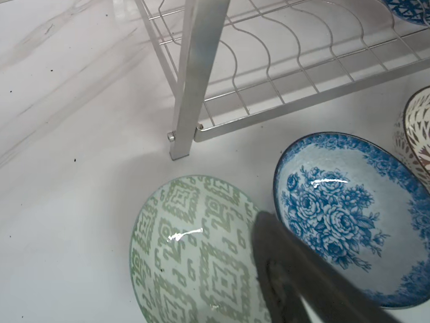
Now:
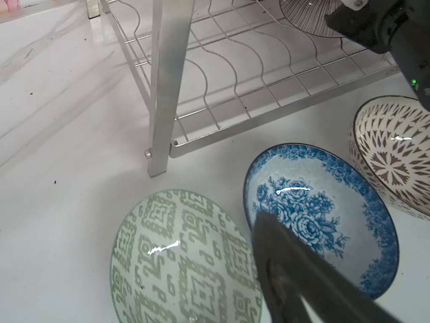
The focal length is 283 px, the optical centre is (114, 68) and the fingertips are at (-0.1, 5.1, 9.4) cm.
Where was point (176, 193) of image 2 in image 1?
[200, 179]
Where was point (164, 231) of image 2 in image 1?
[186, 216]
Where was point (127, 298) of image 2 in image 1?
[146, 280]
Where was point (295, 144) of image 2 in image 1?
[333, 133]
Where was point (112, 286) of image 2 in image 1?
[132, 269]
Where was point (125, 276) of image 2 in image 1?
[144, 258]
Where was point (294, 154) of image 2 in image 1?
[332, 144]
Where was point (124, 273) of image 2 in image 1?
[144, 256]
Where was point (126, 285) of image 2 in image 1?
[146, 268]
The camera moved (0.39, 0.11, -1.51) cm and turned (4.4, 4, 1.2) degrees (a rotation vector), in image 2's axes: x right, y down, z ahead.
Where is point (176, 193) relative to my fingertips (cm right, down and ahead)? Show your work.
In image 1: (200, 179)
Lens distortion: small
Corrected for the turn = (200, 179) rotated by (-4.4, -4, -1.2) degrees = (184, 201)
Parallax in x = 184 - 176 = 8 px, too small to triangulate
Depth by eye: about 26.5 cm
Right of the camera: about 5.8 cm
Down from the camera: about 10.9 cm
Offset = (right, down, depth) - fingertips = (5.8, 10.9, 26.5) - (-0.1, 5.1, 9.4) = (5.9, 5.8, 17.1) cm
Would the fingertips close on that exact spot? no
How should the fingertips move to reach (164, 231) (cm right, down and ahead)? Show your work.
In image 1: (186, 216)
Lens distortion: small
Corrected for the turn = (186, 216) rotated by (-4.4, -4, -1.2) degrees = (171, 241)
Parallax in y = 241 - 231 = 10 px
Pixels from centre = 241 - 68 = 173 px
Depth = (focal length * move down - pixels from centre * move ahead) / parallax = (283 * 0.11 - 173 * (-1.51)) / 10 = (31.13 - (-261.23)) / 10 = 292.36 / 10 = 29.2 cm
Right of the camera: about 5.3 cm
Down from the camera: about 15.8 cm
Offset = (right, down, depth) - fingertips = (5.3, 15.8, 29.2) - (-0.1, 5.1, 9.4) = (5.4, 10.7, 19.8) cm
Would the fingertips close on that exact spot? no
